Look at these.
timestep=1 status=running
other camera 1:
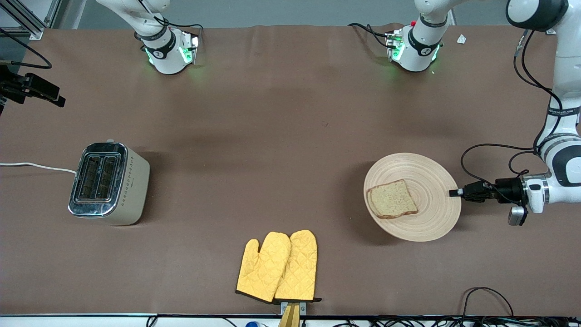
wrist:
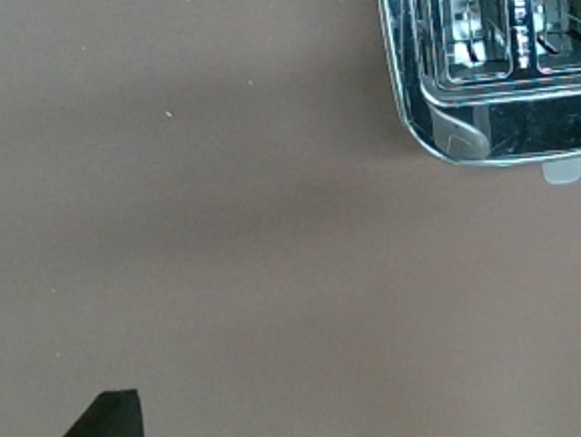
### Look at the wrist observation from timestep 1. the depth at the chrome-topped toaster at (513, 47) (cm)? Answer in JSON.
{"result_cm": 41.9}

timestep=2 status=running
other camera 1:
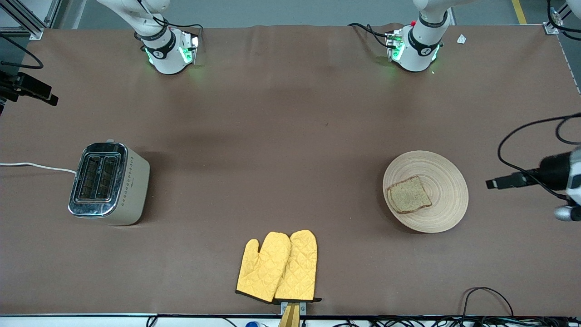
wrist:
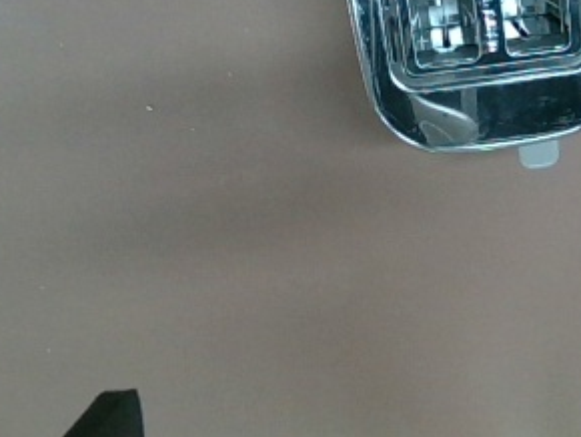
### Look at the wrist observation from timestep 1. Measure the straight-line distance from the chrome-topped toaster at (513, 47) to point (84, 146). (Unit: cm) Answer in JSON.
{"result_cm": 39.3}

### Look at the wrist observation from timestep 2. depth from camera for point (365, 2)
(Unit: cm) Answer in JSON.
{"result_cm": 42.4}

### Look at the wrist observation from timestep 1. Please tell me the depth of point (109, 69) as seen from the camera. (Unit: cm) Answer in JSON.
{"result_cm": 65.1}

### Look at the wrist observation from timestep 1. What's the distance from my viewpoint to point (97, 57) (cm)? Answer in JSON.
{"result_cm": 64.9}

